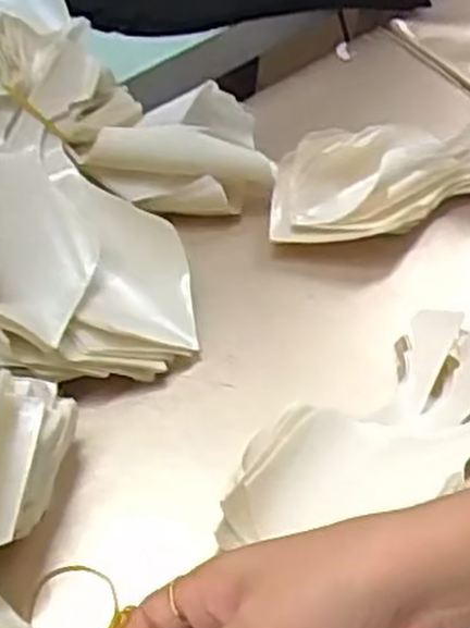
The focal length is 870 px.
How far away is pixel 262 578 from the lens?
0.974ft

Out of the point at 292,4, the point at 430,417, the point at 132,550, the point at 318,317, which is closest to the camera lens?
the point at 132,550

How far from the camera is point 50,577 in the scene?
403 millimetres

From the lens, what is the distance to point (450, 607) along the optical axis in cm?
29.6

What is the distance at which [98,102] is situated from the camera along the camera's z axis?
50.7 cm

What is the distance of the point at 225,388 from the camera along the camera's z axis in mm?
476

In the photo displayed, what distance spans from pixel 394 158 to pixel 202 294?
13.6 centimetres

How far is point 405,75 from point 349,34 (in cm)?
5.3

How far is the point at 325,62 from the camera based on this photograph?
641mm

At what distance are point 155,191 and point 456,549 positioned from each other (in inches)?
11.76

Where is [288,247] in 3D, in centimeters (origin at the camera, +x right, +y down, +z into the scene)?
(3.2, -3.9, 52.2)

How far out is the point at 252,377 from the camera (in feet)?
1.58

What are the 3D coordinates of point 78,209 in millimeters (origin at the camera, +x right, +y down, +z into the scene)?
(-85, -56, 474)

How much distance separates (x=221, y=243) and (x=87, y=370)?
0.13 m

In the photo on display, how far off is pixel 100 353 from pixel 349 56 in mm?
322

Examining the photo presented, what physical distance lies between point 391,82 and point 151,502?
1.196 ft

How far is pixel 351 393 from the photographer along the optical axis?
48.2cm

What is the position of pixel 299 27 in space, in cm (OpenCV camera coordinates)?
(4.5, -19.8, 62.8)

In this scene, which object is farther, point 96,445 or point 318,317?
point 318,317

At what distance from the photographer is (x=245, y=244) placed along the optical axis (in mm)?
532

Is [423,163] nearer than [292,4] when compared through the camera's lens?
Yes

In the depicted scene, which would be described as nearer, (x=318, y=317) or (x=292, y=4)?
(x=318, y=317)

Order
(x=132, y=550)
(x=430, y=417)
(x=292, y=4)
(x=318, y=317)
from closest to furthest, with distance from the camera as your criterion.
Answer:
(x=132, y=550)
(x=430, y=417)
(x=318, y=317)
(x=292, y=4)
